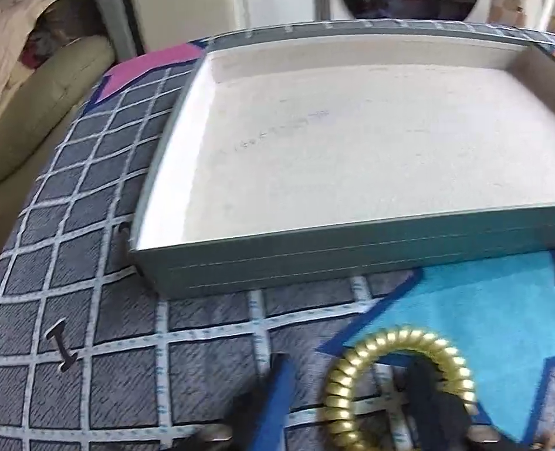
**How far apart are point (288, 308) and point (121, 226) in real space, point to point? [centimeters] Reply in plain English.**
11.3 cm

**How far apart are point (450, 40) and point (159, 195) in real space, point to point? [centimeters] Reply in plain English.**
25.9 cm

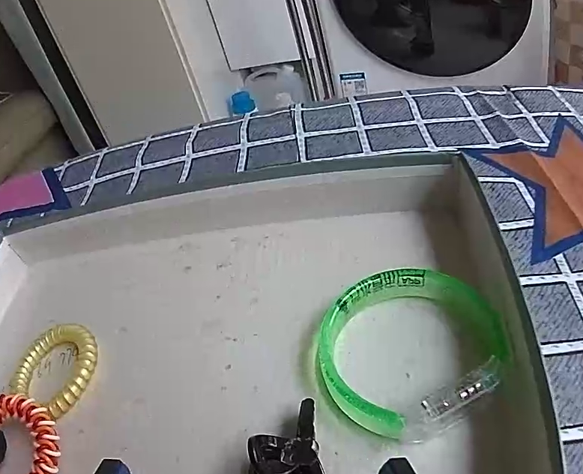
**How far apart are point (377, 343) and point (25, 274) in real space, point to point? [centimeters] Reply in plain English.**
24.0 cm

**How far apart are point (54, 229) and point (261, 235) in real space, point to point? [centimeters] Reply in plain English.**
13.4 cm

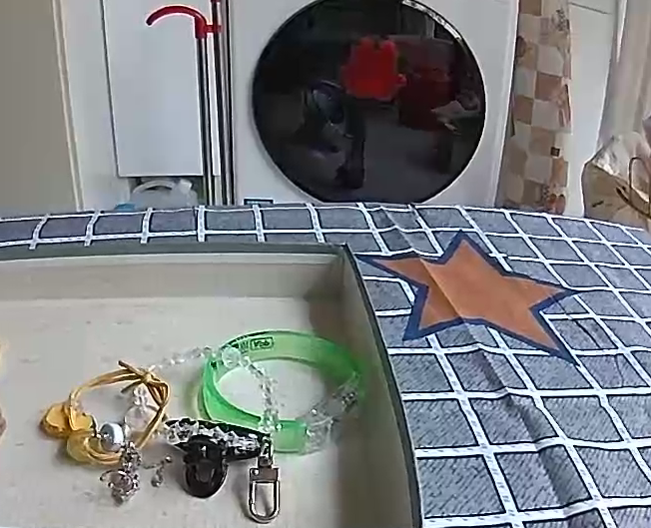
**How far apart are point (153, 100) and point (57, 236) in real space, point to point? [centimeters] Reply in plain English.**
92.7 cm

**How far apart are point (612, 191) and point (291, 118) in real space, point to point? [centimeters] Reply in plain English.**
65.2 cm

